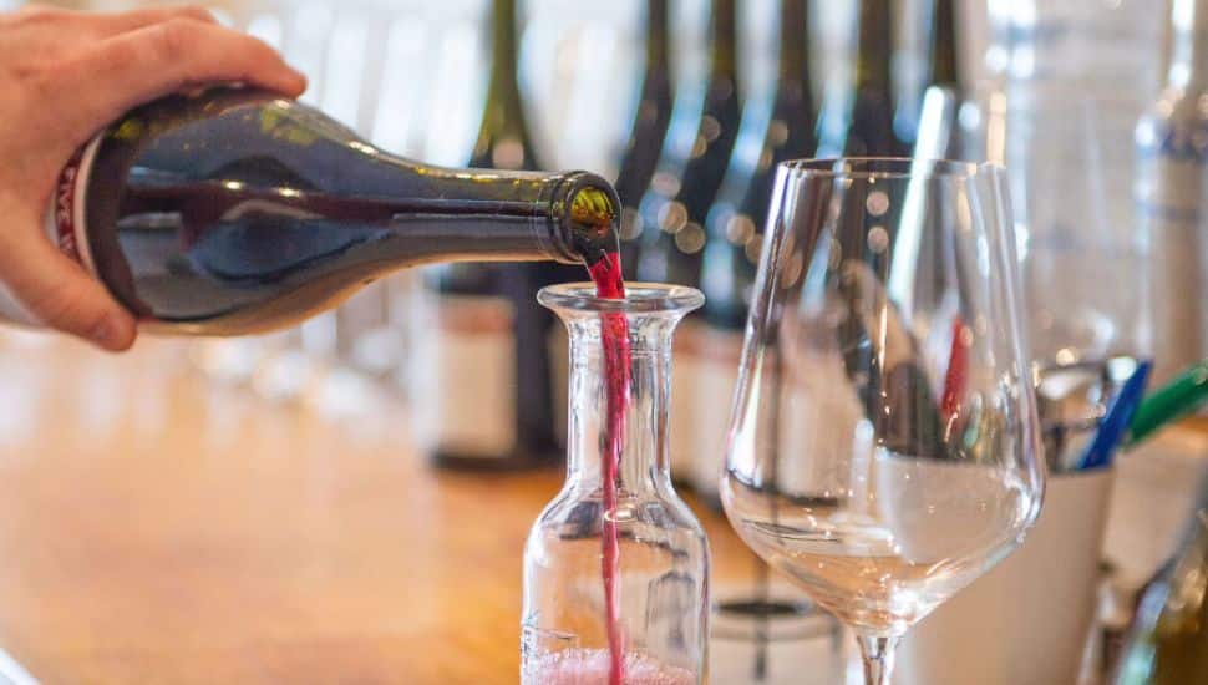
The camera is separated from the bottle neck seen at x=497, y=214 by 0.804 meters.
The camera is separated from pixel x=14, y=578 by 1.171 meters.
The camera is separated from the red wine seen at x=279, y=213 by 0.926 meters.
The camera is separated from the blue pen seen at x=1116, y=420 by 0.909 meters.
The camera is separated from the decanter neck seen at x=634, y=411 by 0.768 meters.
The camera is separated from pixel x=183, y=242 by 0.936 meters.
